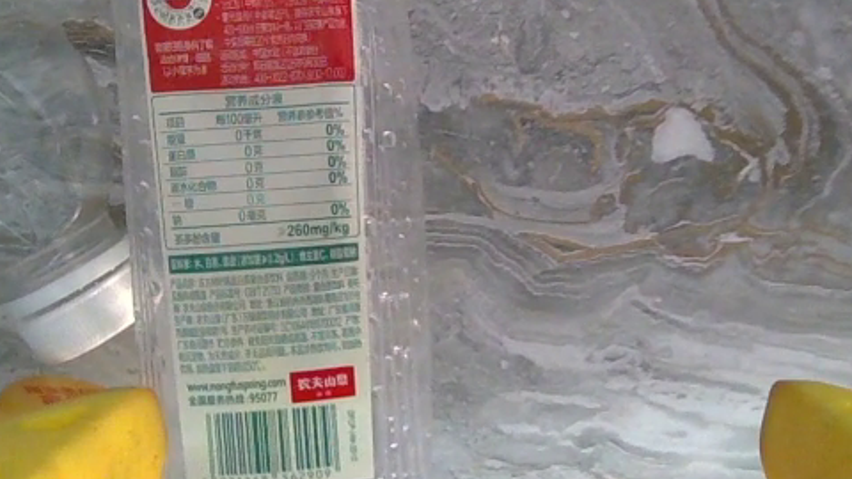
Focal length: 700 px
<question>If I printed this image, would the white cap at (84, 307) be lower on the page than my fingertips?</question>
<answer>No</answer>
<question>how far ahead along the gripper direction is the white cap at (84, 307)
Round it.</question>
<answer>Roughly 2 in</answer>
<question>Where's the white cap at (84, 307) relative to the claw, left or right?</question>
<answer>Left</answer>
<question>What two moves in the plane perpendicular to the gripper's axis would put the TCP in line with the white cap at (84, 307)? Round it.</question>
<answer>3 in left / 1 in down</answer>
